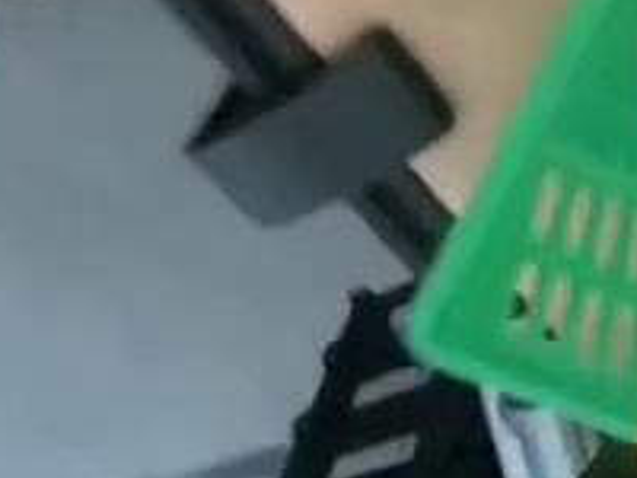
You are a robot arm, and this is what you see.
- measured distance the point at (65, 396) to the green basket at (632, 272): 1351 mm
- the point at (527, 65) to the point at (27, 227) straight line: 1116 mm
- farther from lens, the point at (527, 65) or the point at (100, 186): the point at (100, 186)
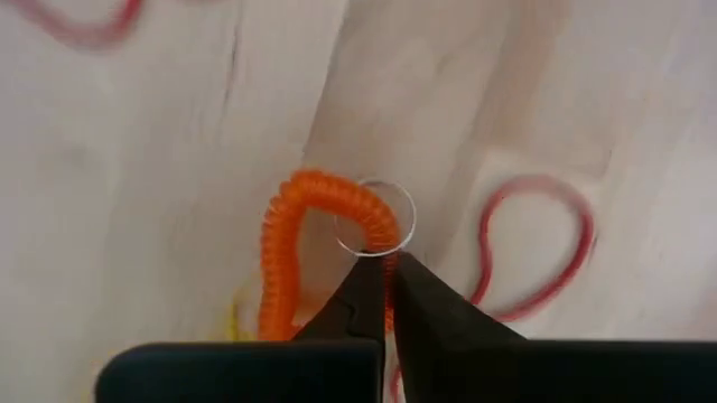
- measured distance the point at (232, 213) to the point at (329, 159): 34 mm
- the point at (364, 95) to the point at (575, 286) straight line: 97 mm
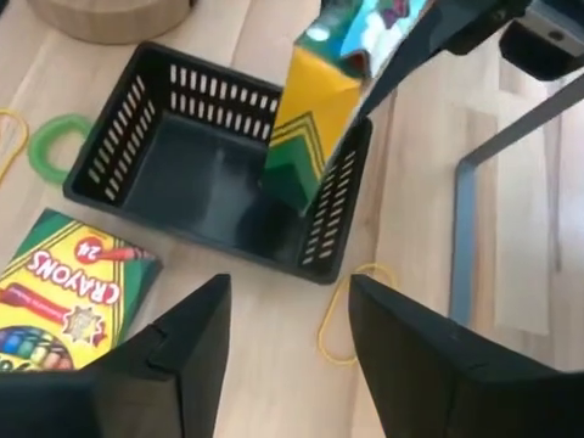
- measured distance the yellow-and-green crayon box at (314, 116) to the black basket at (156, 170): 160 mm
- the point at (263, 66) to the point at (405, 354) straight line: 285 mm
